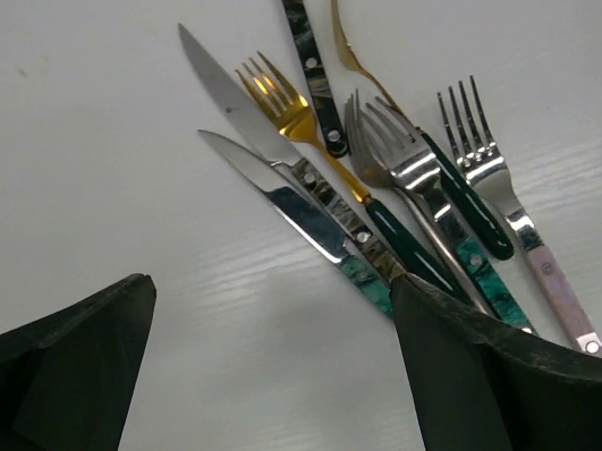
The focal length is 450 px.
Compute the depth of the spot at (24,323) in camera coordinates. Roughly 277 mm from the viewpoint.
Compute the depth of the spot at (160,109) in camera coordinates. Roughly 279 mm from the viewpoint.
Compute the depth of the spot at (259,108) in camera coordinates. Roughly 269 mm from the viewpoint.
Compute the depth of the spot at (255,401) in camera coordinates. Roughly 258 mm from the viewpoint.
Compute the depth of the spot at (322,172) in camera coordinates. Roughly 265 mm from the viewpoint.
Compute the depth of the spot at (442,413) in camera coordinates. Roughly 102 mm from the viewpoint.
